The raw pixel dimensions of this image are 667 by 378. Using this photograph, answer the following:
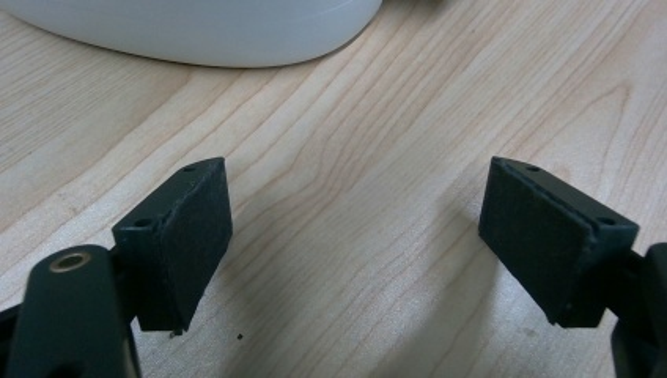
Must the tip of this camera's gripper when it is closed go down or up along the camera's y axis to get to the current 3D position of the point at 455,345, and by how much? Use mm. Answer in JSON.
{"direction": "down", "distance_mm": 34}

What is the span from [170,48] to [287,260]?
8.5cm

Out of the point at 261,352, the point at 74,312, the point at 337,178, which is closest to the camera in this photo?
the point at 74,312

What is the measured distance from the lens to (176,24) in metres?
0.110

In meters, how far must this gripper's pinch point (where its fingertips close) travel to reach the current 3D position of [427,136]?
0.033

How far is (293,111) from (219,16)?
0.037 m

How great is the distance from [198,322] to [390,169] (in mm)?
71

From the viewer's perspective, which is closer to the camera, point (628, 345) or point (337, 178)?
point (628, 345)

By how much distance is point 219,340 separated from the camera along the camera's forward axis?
3.48 inches

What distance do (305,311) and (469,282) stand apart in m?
0.046

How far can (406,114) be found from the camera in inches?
4.69

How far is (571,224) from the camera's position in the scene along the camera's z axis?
0.061 metres

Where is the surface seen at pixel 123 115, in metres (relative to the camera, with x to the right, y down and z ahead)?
(-0.073, -0.025, 0.118)

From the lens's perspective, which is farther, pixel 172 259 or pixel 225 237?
pixel 225 237

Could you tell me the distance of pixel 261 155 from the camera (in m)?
0.112

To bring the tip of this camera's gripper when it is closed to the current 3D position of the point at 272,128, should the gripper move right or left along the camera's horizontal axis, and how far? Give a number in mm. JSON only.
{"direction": "left", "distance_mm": 31}

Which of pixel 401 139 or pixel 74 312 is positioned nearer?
pixel 74 312

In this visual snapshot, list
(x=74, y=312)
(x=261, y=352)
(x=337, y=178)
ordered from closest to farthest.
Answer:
(x=74, y=312) → (x=261, y=352) → (x=337, y=178)

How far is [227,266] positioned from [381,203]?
49 millimetres

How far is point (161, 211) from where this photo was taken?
0.067m

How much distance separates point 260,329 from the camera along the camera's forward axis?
0.090m

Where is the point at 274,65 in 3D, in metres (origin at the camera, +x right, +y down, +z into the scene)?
(-0.021, -0.045, 0.124)

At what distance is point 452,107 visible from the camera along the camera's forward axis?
0.396 feet

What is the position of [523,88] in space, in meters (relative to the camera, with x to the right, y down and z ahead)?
(0.070, -0.037, 0.125)

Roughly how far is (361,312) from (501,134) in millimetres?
76

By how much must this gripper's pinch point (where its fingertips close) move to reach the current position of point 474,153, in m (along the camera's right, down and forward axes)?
(0.036, -0.018, 0.000)

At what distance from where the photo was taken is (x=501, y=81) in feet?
0.413
